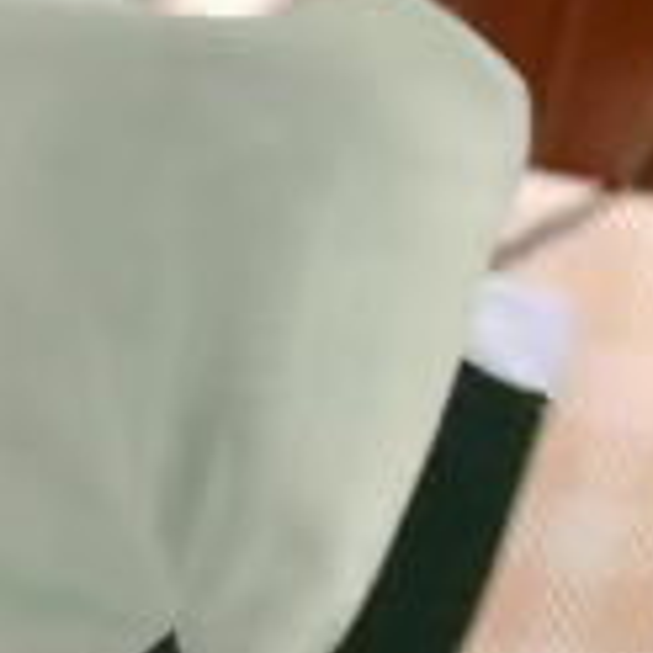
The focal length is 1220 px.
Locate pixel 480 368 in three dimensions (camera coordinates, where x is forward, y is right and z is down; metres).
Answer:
(0.506, 0.063, 0.018)

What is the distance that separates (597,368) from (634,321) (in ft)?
0.088

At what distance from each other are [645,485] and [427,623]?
0.124 metres

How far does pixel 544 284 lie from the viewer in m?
0.523

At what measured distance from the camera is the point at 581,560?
0.545 meters

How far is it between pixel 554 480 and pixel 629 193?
0.127 m

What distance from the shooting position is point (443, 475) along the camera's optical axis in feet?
1.629

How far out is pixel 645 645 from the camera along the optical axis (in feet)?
1.849

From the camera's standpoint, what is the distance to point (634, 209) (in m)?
0.541

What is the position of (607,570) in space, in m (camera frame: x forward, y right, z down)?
(0.551, 0.125, 0.110)

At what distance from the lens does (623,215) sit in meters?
0.539

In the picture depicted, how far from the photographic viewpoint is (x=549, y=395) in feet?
1.730

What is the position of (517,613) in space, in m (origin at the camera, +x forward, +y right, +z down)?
(0.534, 0.083, 0.125)

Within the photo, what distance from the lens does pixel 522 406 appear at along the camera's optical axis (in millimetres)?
515

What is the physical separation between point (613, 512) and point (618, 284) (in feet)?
0.331

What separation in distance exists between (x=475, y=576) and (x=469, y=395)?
0.079 meters

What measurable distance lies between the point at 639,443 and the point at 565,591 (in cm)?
7.4

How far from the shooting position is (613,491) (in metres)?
0.548
